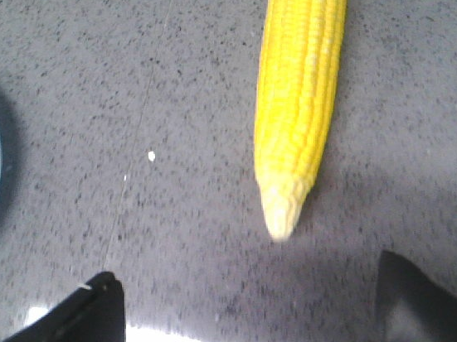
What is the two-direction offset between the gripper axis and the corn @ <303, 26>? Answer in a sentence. In the gripper's own frame, pointing the fingers straight at the corn @ <303, 26> calls for a shift of 3.0 centimeters right and 7.4 centimeters up.
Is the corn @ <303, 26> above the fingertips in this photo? Yes.
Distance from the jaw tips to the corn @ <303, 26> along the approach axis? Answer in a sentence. The axial distance from the jaws to the corn @ <303, 26> is 15.9 centimeters.
